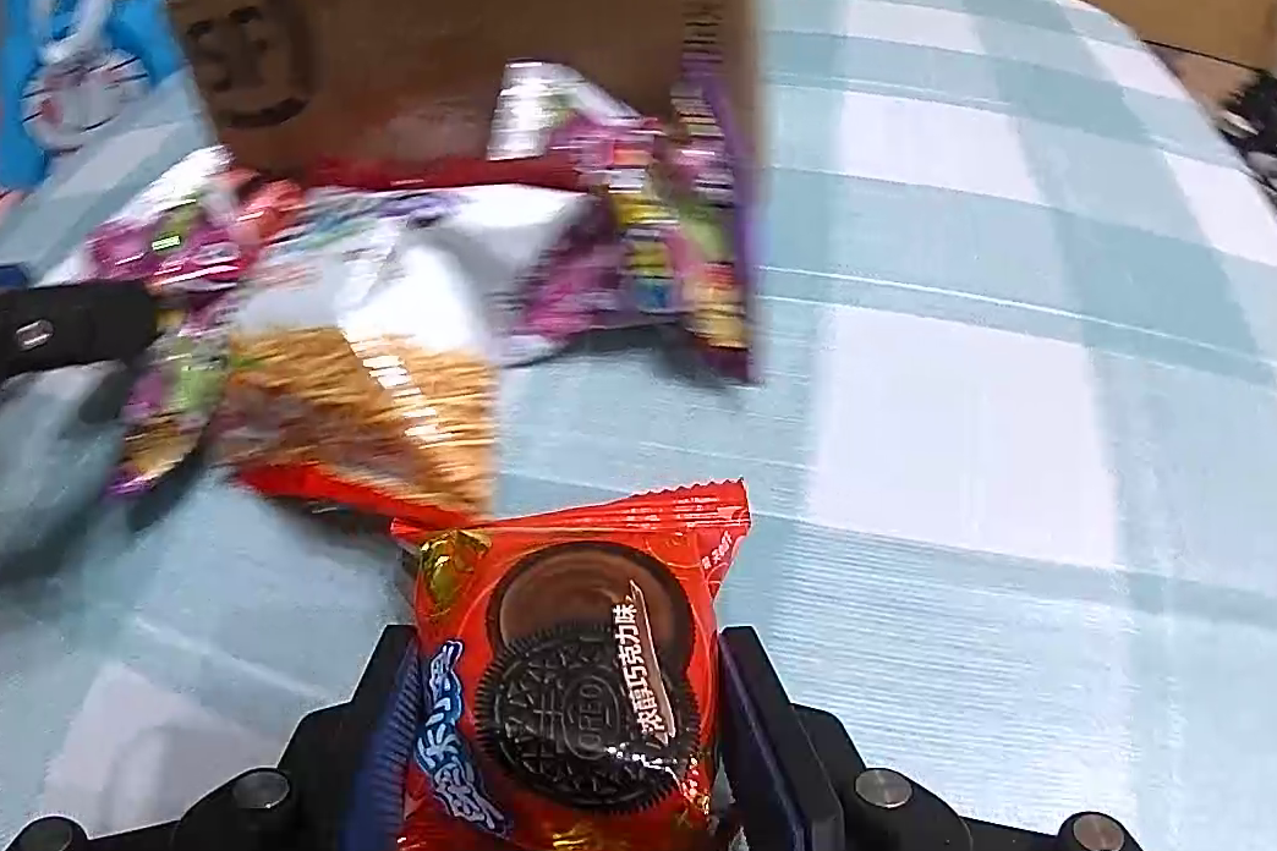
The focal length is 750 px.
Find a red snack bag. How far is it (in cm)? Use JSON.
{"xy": [564, 630], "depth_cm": 10.8}
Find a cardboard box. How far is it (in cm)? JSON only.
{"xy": [366, 33], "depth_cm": 21.5}
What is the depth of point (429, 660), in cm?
11.1
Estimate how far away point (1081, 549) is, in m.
0.15
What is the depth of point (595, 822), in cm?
9.5
